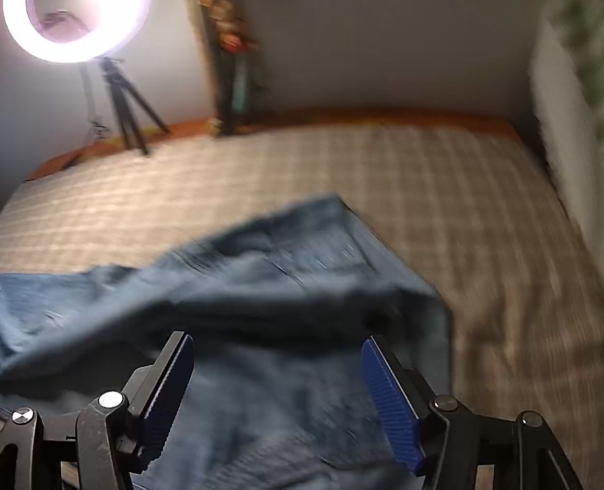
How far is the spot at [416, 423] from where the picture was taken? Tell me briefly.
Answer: I'd estimate 0.067 m.
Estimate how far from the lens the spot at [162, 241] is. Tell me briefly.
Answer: Close to 0.390 m.
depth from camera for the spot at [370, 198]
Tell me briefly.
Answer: It's about 0.392 m away.
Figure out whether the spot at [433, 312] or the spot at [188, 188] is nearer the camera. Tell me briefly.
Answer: The spot at [433, 312], I think.
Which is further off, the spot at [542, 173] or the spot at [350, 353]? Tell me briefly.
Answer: That would be the spot at [542, 173].
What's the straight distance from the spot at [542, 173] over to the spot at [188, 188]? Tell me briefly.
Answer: Estimated: 0.548 m.
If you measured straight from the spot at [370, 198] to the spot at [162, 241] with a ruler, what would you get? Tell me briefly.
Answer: Close to 0.270 m.
